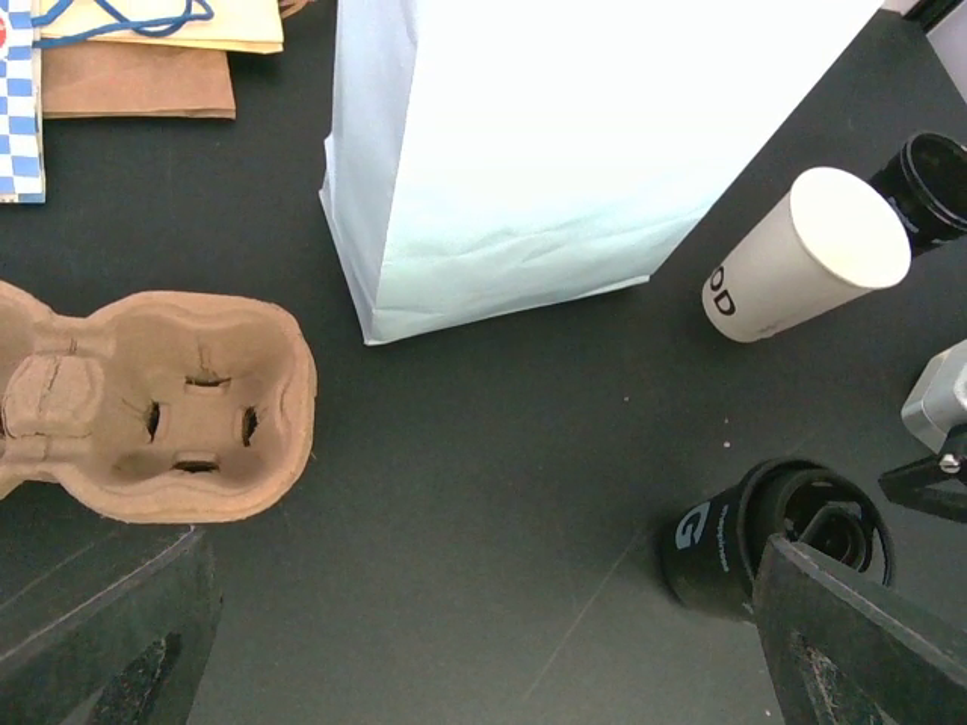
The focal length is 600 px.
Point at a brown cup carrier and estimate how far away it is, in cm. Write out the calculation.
Location: (166, 407)
Edge pixels: (148, 521), (160, 292)
Size in pixels = √((160 − 148)² + (521 − 292)²) = 229 px
Real size ≈ 10.5 cm
Depth = focal length × real size ÷ size in pixels = 600 × 10.5 ÷ 229 = 27.5 cm
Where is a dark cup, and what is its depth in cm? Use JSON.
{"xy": [917, 200], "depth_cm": 42.8}
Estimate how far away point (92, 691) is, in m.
0.068
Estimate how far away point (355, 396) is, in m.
0.345
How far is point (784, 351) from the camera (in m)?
0.456
